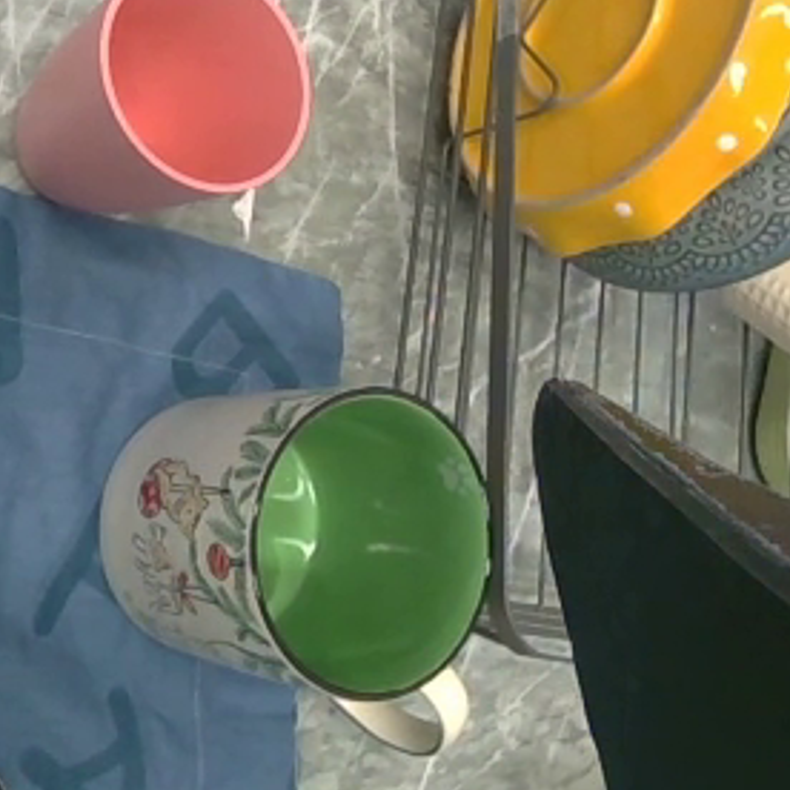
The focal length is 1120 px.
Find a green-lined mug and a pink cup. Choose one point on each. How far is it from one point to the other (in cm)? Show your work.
Green-lined mug: at (293, 536), depth ~ 45.7 cm
Pink cup: at (170, 98), depth ~ 42.3 cm
Gap across the image ~ 18.0 cm
Depth gap = 45.7 - 42.3 = 3.4 cm
Straight-line distance = sqrt(gap across the image**2 + depth gap**2) = sqrt(18.0**2 + 3.4**2) = 18.3 cm
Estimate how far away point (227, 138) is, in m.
0.40
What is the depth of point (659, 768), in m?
0.10
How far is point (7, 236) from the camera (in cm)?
42.3
